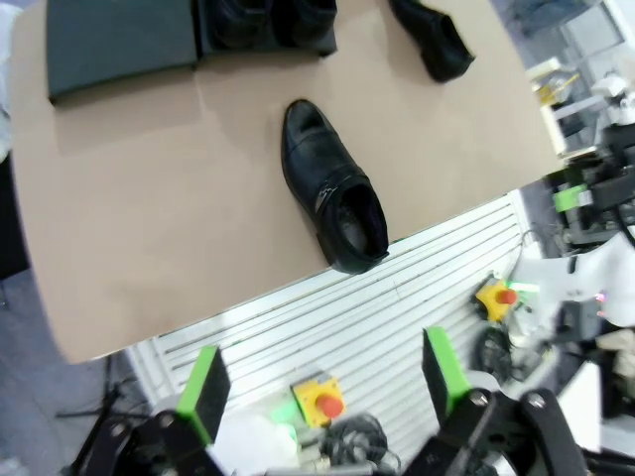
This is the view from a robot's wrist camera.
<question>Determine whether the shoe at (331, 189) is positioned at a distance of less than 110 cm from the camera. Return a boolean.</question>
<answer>true</answer>
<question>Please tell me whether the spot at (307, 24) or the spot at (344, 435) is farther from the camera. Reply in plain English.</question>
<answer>The spot at (344, 435) is more distant.</answer>
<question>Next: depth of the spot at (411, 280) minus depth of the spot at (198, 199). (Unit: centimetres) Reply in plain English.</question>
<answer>Estimated 29.4 cm.</answer>
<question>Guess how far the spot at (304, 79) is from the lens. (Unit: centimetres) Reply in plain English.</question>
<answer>55.4 cm or so.</answer>
